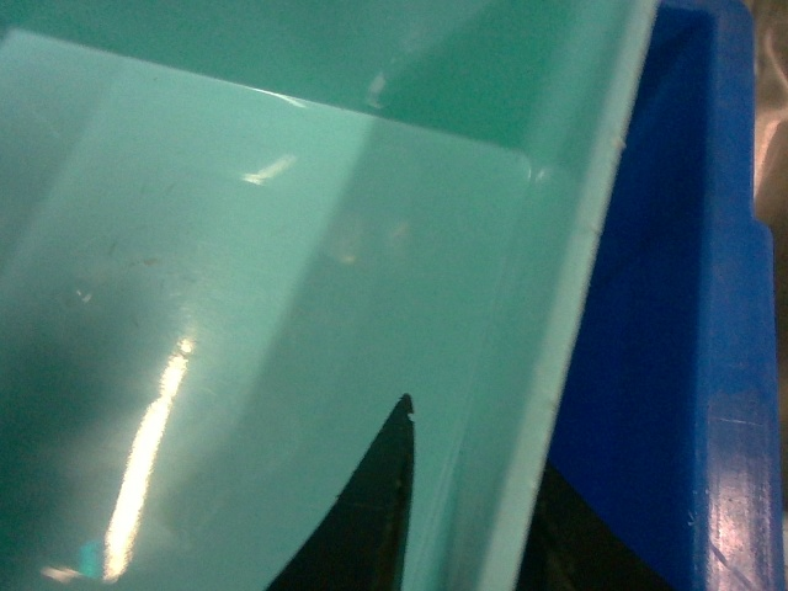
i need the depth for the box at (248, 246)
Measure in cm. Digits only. 17.7
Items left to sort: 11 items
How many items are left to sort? There are 11 items left to sort.
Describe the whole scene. A teal plastic container with shiny, smooth surfaces fills most of the view, and bright reflections show on its inside. A dark blue container stands to its right. Two dark, blurry gripper fingers reach in from the bottom, one on each side of the teal container's rim.
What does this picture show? It shows a close view into a smooth teal plastic container, with a dark blue container beside it and dark gripper tips at the bottom edge.
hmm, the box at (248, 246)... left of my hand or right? left
